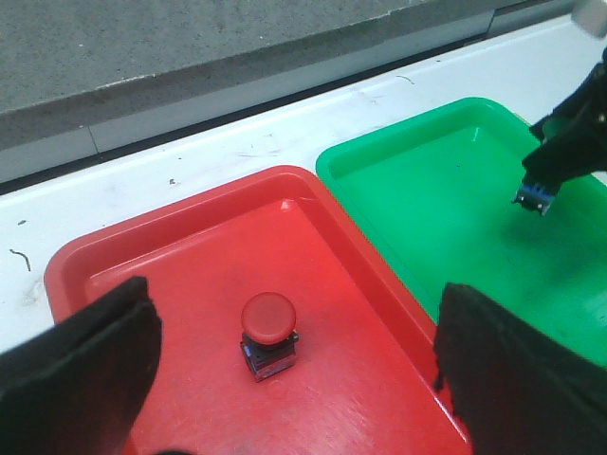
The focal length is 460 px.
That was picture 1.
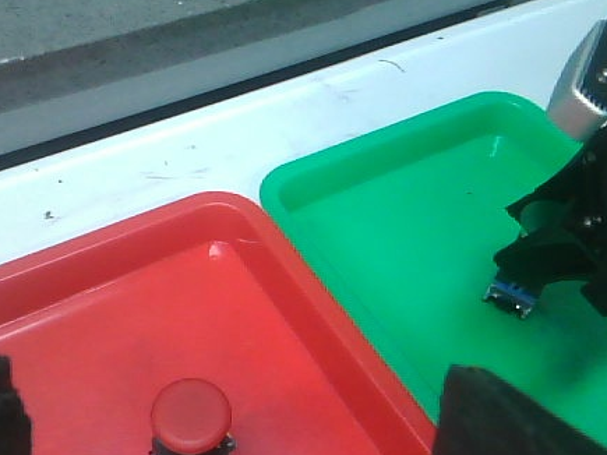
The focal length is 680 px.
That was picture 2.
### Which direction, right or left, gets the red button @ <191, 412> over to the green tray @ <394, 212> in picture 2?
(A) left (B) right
(B)

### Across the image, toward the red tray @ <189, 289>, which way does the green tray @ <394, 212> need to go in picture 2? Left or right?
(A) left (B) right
(A)

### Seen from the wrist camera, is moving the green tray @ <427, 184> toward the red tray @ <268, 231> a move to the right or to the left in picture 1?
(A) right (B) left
(B)

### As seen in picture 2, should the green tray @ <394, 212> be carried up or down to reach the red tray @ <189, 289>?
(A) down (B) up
(A)

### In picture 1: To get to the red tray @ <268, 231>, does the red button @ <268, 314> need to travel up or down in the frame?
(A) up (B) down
(A)

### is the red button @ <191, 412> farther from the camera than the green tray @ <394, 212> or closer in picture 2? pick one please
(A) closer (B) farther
(A)

